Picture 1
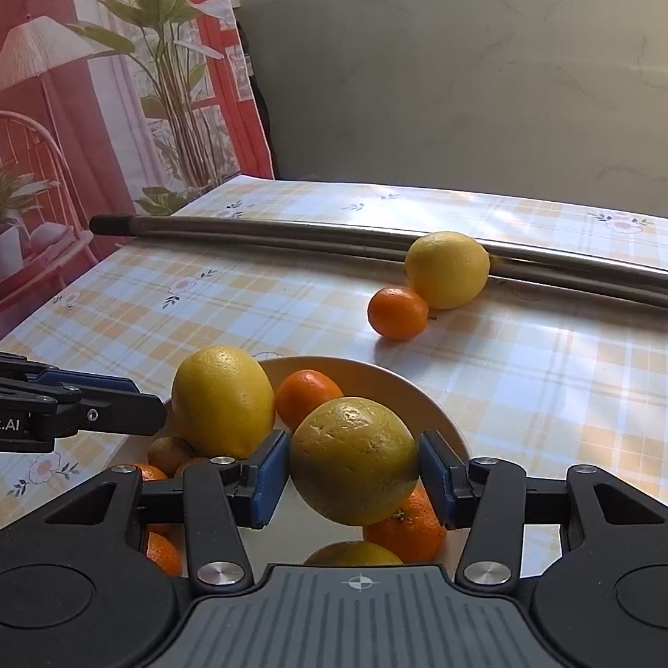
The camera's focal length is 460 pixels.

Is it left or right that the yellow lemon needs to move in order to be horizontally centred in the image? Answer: left
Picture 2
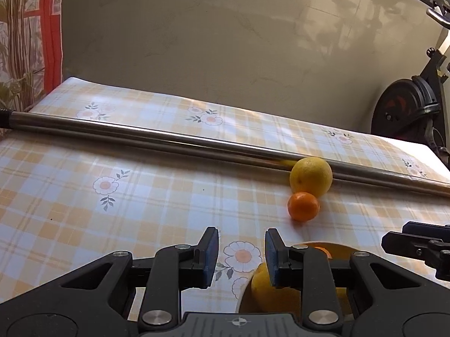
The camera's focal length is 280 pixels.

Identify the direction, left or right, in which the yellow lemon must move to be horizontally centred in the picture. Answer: left
